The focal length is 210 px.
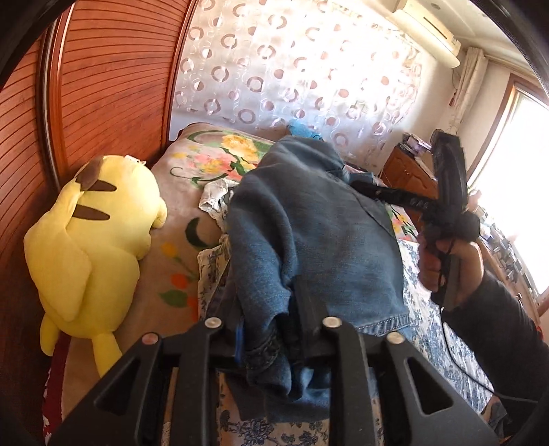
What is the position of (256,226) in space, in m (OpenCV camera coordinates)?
(-0.010, -0.001, 0.133)

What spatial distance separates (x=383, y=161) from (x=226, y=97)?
173.7 centimetres

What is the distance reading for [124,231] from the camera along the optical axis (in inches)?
12.88

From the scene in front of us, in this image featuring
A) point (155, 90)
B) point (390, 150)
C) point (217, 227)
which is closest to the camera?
point (217, 227)

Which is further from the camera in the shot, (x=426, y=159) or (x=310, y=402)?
(x=426, y=159)

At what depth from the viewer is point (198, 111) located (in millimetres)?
1610

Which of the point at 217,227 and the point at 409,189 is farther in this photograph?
the point at 409,189

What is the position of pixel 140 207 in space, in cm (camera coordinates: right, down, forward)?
(-26.5, -4.1, 36.3)

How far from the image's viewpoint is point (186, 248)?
0.47 meters

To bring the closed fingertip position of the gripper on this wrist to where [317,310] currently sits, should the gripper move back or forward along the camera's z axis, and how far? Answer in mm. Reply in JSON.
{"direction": "back", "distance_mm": 46}

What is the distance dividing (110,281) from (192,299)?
177 mm

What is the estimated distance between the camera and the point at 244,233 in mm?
126

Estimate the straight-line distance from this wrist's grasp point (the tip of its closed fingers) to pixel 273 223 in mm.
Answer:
38

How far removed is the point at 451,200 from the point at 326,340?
0.694ft

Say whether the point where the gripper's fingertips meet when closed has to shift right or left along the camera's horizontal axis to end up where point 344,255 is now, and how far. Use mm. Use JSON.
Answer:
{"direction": "right", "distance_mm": 48}

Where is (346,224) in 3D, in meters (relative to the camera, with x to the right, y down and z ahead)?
(0.058, -0.002, 0.157)

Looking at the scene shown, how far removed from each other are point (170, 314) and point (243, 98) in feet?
5.82

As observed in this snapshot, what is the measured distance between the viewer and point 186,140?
935 mm

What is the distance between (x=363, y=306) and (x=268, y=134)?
1940 mm

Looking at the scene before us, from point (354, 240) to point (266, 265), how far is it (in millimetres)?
75

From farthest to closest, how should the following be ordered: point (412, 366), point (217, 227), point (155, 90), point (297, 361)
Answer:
point (155, 90), point (217, 227), point (297, 361), point (412, 366)

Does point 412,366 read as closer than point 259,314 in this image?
Yes

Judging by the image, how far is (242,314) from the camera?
0.09 m

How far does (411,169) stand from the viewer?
1674 mm

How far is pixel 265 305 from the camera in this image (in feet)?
0.29

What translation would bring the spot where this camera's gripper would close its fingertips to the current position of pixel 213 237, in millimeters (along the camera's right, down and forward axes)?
(-152, -9, 398)

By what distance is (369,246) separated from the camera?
14.9 centimetres
